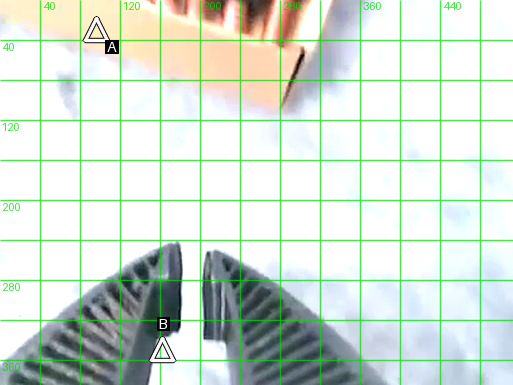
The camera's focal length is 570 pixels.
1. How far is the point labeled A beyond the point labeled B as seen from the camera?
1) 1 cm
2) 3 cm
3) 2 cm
2) 3 cm
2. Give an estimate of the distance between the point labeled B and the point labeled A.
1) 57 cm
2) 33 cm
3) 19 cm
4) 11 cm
4) 11 cm
